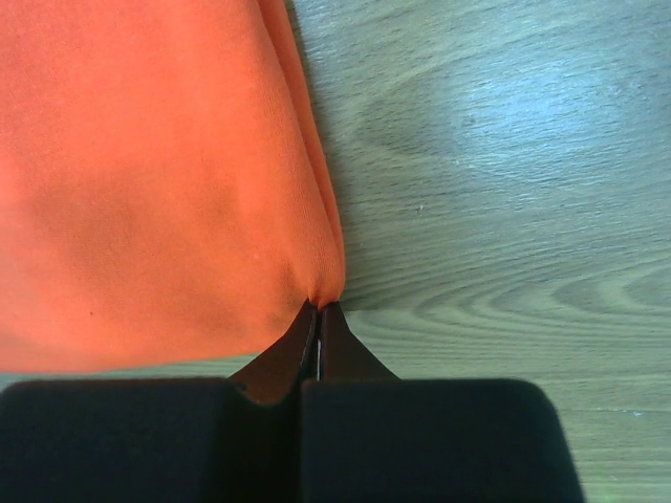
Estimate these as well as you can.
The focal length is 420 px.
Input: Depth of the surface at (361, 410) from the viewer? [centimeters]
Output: 3.3
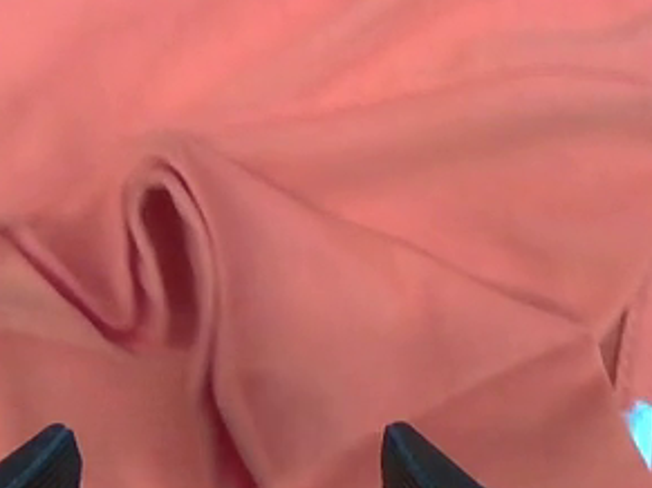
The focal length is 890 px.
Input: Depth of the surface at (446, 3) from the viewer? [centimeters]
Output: 20.9
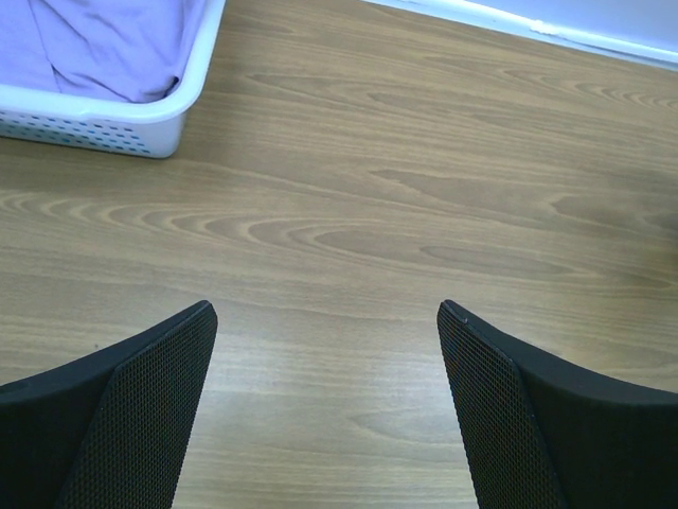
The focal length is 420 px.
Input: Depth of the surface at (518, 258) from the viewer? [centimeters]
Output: 39.0
